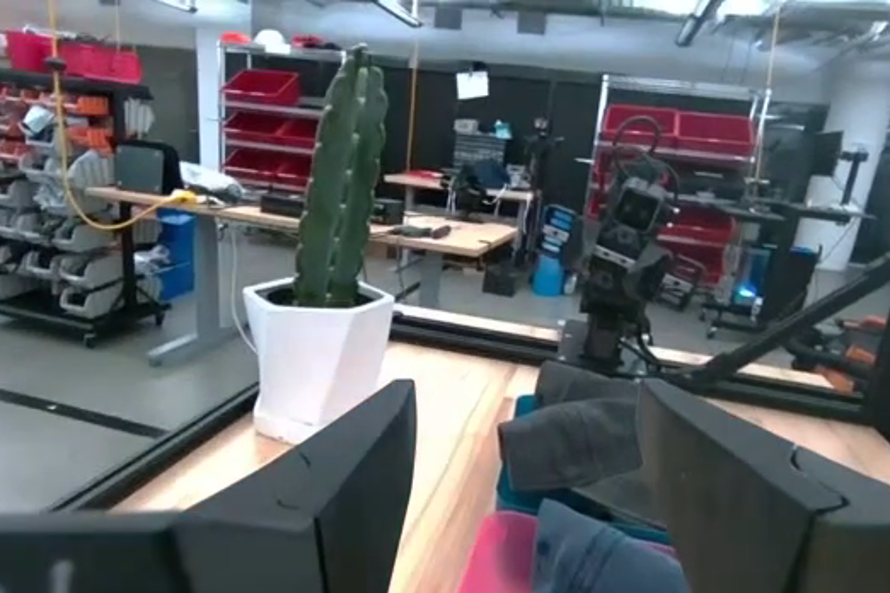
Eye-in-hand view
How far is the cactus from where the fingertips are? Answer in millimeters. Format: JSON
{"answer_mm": 440}
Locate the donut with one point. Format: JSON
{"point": null}
